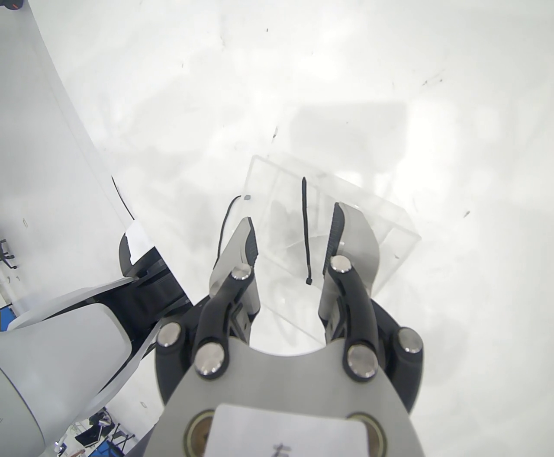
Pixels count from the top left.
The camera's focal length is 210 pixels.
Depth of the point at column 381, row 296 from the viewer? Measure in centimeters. 15.4
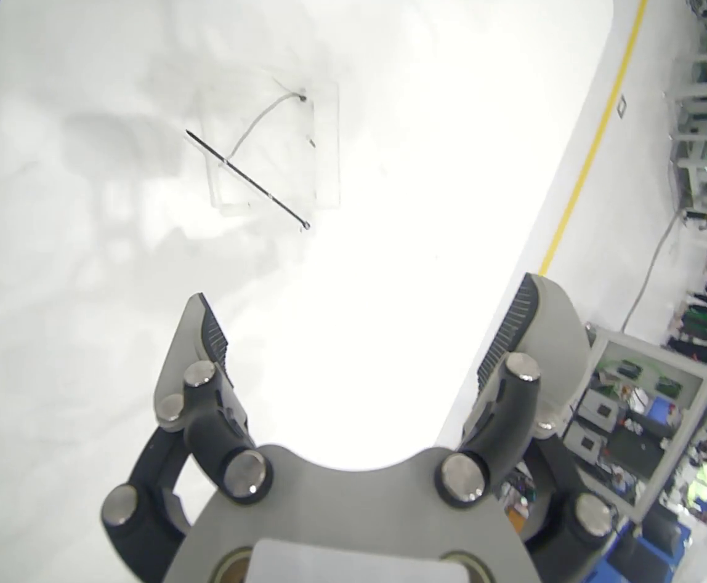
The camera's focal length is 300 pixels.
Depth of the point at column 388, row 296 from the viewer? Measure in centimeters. 35.9
